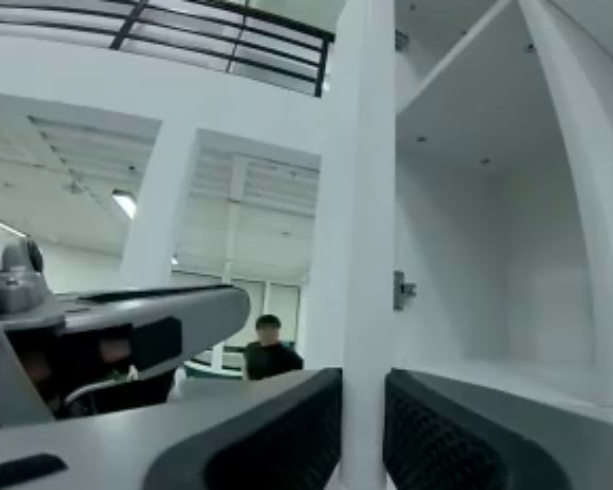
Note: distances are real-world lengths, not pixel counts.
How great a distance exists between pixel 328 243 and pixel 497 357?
110.9cm

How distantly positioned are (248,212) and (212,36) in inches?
65.35

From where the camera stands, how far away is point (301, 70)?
2.293 metres

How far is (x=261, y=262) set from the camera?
509.7 cm

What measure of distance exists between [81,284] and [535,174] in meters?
5.837

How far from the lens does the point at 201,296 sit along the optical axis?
16.0cm

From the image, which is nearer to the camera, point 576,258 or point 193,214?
point 576,258

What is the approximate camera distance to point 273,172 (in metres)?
2.537

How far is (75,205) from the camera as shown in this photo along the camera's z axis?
3612 millimetres

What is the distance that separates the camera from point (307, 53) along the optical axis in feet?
7.659

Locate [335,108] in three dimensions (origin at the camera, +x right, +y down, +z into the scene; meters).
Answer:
(0.155, -0.821, 1.825)

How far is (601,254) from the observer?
0.119 metres

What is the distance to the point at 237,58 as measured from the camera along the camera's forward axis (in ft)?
7.069

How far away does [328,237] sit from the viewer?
4.911 feet

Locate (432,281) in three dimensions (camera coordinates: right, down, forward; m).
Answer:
(0.165, 0.051, 0.401)

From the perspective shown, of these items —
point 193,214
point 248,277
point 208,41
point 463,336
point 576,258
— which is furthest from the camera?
point 248,277

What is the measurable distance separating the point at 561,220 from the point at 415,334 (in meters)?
0.251

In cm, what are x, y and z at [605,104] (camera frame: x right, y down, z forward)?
(21.6, -10.3, 15.9)

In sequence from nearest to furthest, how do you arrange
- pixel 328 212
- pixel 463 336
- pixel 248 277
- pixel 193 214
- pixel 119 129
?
1. pixel 463 336
2. pixel 328 212
3. pixel 119 129
4. pixel 193 214
5. pixel 248 277

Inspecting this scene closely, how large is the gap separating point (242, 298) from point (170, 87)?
6.566 ft

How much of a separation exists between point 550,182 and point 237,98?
6.084 ft

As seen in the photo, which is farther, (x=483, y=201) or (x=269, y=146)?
(x=269, y=146)
